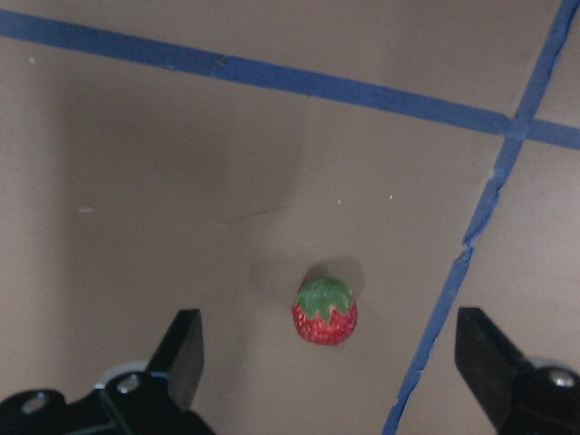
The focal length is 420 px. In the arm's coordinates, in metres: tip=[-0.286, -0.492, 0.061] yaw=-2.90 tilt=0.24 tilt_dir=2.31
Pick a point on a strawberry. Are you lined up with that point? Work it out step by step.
Strawberry: pixel (324, 312)
Where the gripper would land: (309, 247)
Error right in the picture ≈ 0.003 m
Error up in the picture ≈ -0.020 m
Picture right, in the arm's axes = (cos(yaw), sin(yaw)) = (cos(-2.90), sin(-2.90)) = (-0.971, -0.239)
Picture up, in the arm's axes = (-sin(yaw), cos(yaw)) = (0.239, -0.971)
Move = error right · picture right + error up · picture up = 0.003 · (-0.971, -0.239) + (-0.020) · (0.239, -0.971) = (-0.008, 0.019) m
Target = tip + move = (-0.286, -0.492) + (-0.008, 0.019) = (-0.294, -0.473) m
Length of the move = √((-0.008)² + 0.019²) = 0.021 m
Lined up (within 0.02 m)? 0.021 ≥ 0.02, so no
